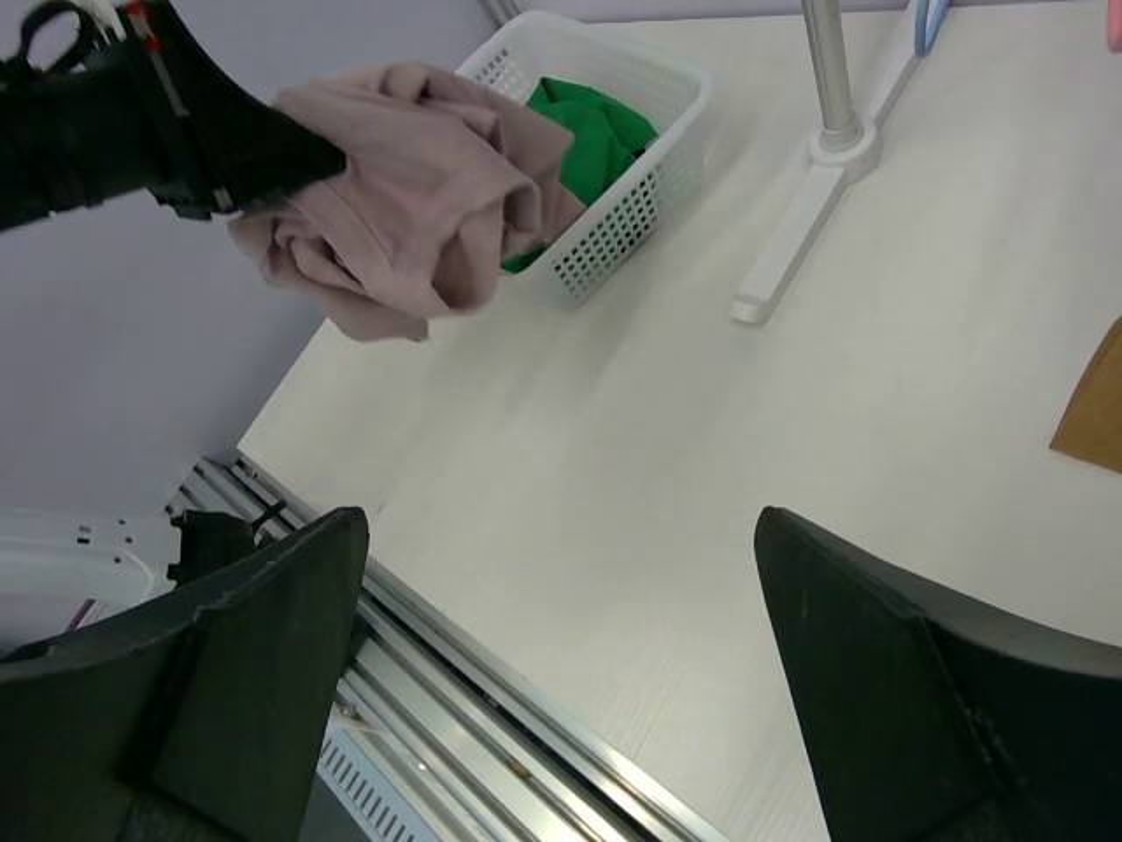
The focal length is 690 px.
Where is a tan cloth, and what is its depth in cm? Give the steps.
Position in the image: (446, 192)
Edges: (346, 334), (463, 81)
Span in the image = √((463 - 346)² + (334 - 81)²) = 279 px
Physical span ≈ 17.8 cm
Depth = focal length · physical span / span in the image = 690 · 17.8 / 279 = 44.0 cm
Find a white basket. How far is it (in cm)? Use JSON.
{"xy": [668, 88], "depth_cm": 62.5}
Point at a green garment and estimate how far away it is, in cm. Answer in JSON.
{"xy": [614, 135], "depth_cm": 63.9}
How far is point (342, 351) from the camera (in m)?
0.82
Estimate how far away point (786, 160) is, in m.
0.63
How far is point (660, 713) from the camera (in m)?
0.47
